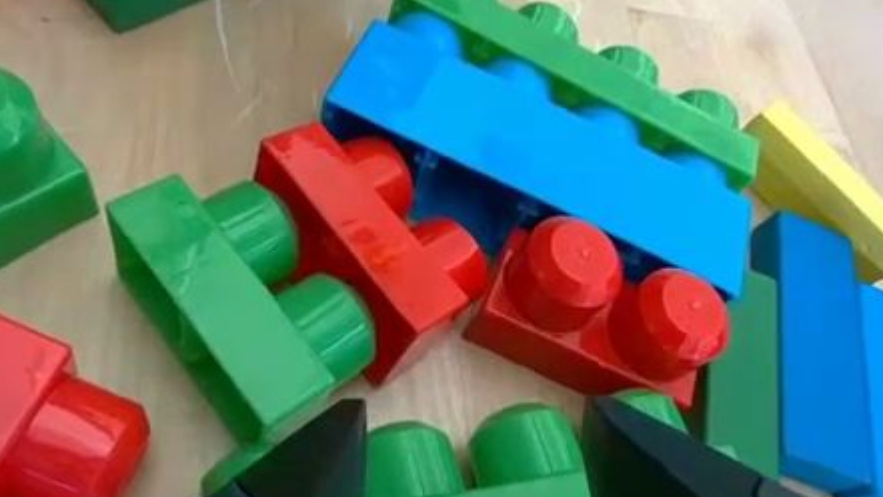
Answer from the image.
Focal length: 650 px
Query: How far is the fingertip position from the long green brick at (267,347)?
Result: 5.4 cm
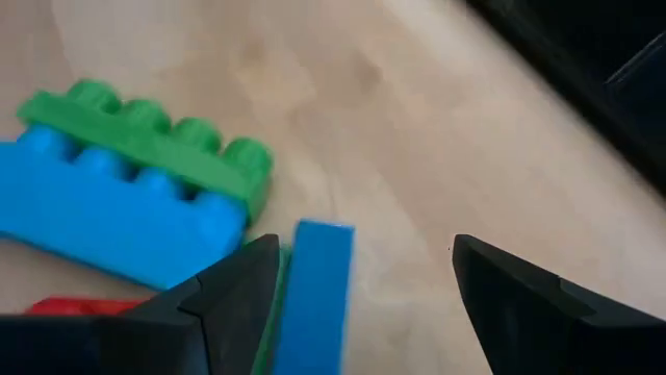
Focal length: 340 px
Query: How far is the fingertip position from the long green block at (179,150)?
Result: 11.2 cm
